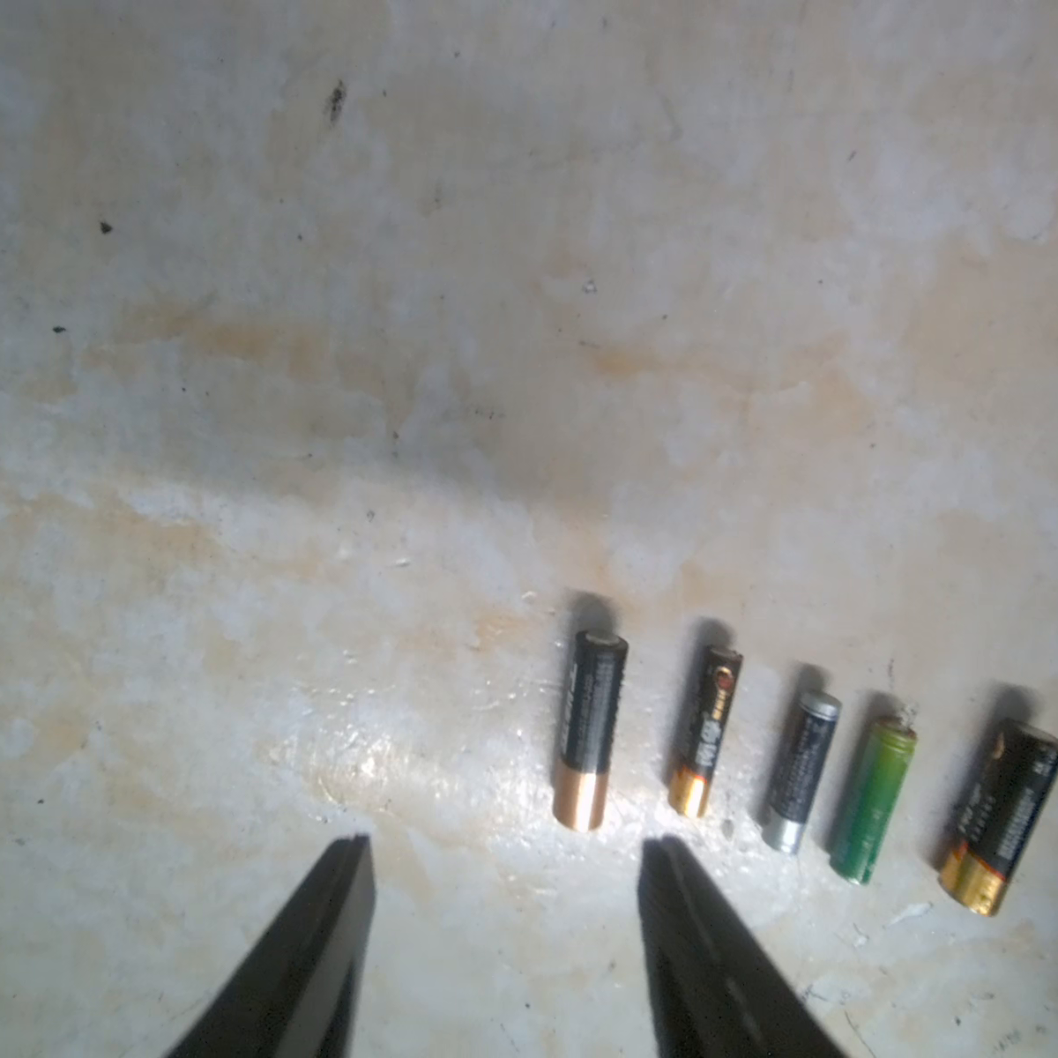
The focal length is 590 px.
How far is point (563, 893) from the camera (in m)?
0.173
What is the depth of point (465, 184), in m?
0.142
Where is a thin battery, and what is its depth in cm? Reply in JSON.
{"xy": [797, 773], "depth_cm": 15.8}
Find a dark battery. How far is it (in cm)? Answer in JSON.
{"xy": [1026, 758], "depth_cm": 15.3}
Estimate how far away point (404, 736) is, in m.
0.165
